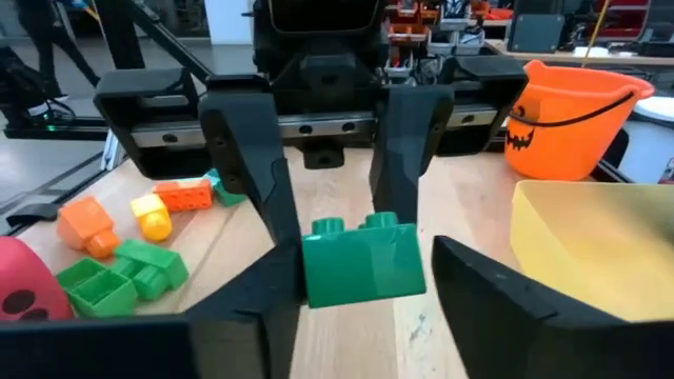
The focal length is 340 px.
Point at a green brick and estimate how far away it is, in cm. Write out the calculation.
Pixel: (361, 261)
Edges: (304, 265), (418, 249)
Span in the image = √((418 − 304)² + (265 − 249)²) = 115 px
Actual span ≈ 3.2 cm
Distance = focal length × actual span / span in the image = 340 × 3.2 / 115 = 9.5 cm
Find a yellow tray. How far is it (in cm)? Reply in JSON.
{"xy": [593, 227], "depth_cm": 36.0}
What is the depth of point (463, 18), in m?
1.83
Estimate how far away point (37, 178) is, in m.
2.15
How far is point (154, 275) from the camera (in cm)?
28.8
